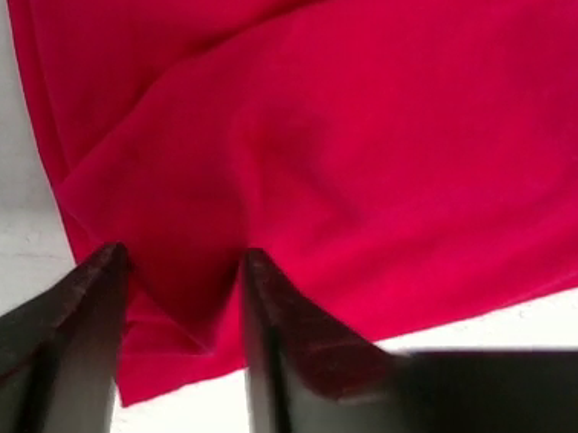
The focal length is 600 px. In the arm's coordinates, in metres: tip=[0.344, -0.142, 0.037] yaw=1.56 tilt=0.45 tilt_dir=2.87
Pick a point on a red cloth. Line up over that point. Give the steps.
Red cloth: pixel (392, 55)
Going straight down, the gripper lands at: (177, 235)
Offset right in the image ≈ 0.055 m
Offset up in the image ≈ 0.046 m
Image right, in the arm's axes = (cos(yaw), sin(yaw)) = (cos(1.56), sin(1.56)) = (0.011, 1.000)
Image up, in the arm's axes = (-sin(yaw), cos(yaw)) = (-1.000, 0.011)
Move = offset right * image right + offset up * image up = 0.055 * (0.011, 1.000) + 0.046 * (-1.000, 0.011) = (-0.045, 0.056) m
Goal = tip + move = (0.344, -0.142) + (-0.045, 0.056) = (0.299, -0.086) m
Length of the move = sqrt((-0.045)^2 + 0.056^2) = 0.072 m
Lined up before the move (within 0.02 m)? 0.072 >= 0.02, so no
